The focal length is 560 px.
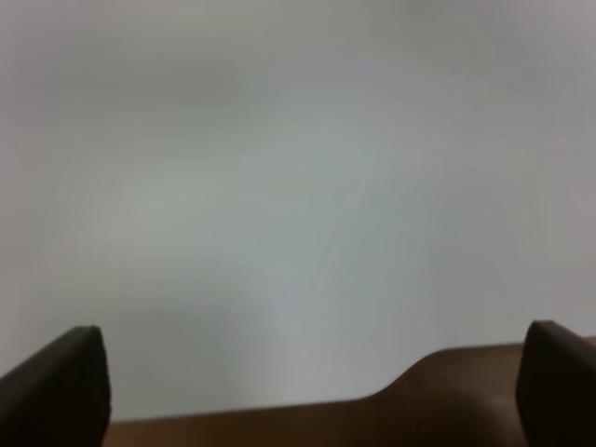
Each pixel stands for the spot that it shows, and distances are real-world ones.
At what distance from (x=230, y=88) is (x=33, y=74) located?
0.131 metres

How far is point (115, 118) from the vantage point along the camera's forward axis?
37.7cm

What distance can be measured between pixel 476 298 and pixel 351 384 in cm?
9.6

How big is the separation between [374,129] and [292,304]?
133mm

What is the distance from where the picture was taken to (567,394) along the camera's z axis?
10.4cm

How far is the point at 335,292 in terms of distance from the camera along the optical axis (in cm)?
35.4

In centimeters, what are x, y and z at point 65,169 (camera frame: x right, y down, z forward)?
(-15.2, -3.7, 36.5)

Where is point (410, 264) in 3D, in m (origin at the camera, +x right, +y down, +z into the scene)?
(0.069, 0.024, 0.363)

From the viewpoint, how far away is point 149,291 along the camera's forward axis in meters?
0.346

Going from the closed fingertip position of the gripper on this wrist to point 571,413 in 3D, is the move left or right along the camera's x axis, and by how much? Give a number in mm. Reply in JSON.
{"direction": "right", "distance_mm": 45}

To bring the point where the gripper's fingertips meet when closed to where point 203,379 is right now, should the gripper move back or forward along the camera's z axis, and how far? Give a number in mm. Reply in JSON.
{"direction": "forward", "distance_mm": 211}

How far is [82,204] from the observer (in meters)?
0.360

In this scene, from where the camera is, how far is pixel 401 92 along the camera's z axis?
396mm

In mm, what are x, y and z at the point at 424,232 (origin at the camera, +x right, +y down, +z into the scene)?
(79, 3, 370)

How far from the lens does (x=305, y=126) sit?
385 millimetres

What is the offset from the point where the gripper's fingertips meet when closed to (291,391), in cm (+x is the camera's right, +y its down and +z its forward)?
(-1.0, 6.8, 21.3)

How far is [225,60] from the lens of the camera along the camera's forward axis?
0.395 m

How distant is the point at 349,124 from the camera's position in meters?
0.387

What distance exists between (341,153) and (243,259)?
0.098m

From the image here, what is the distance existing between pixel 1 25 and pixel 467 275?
0.357 metres

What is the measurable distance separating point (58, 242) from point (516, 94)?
32.2 cm

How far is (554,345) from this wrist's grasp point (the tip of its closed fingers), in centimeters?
4.8
